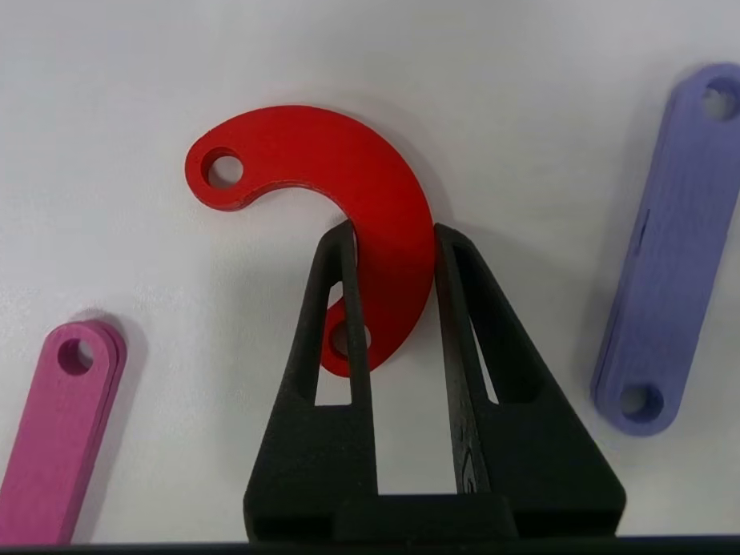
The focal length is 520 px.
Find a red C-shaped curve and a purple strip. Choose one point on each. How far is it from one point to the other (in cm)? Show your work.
Red C-shaped curve: at (347, 170), depth ≈ 11.7 cm
Purple strip: at (681, 251), depth ≈ 11.9 cm
Gap in the image plane ≈ 8.0 cm
Depth gap = 11.9 - 11.7 = 0.2 cm
Straight-line distance = √(gap in the image plane² + depth gap²) = √(8.0² + 0.2²) = 8.0 cm
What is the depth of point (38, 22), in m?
0.134
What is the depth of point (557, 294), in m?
0.127
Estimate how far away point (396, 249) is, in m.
0.117
